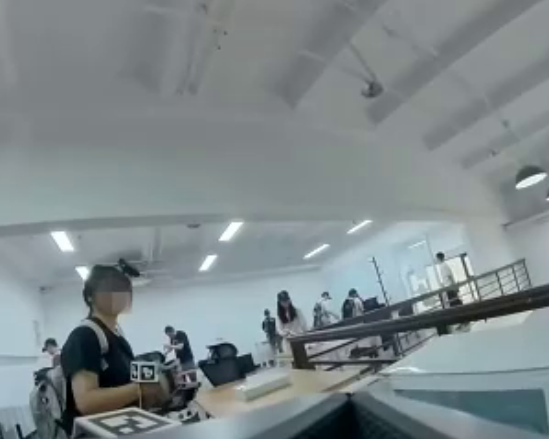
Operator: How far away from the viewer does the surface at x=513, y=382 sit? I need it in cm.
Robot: 24 centimeters.
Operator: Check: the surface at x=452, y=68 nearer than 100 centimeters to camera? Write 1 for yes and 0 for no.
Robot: 0
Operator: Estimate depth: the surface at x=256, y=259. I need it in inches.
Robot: 207 inches.
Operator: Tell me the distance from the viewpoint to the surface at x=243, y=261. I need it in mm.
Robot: 5260 millimeters.
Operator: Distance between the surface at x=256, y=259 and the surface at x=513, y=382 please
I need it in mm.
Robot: 5103 millimeters.
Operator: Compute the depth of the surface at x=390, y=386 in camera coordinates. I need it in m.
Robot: 0.42 meters.
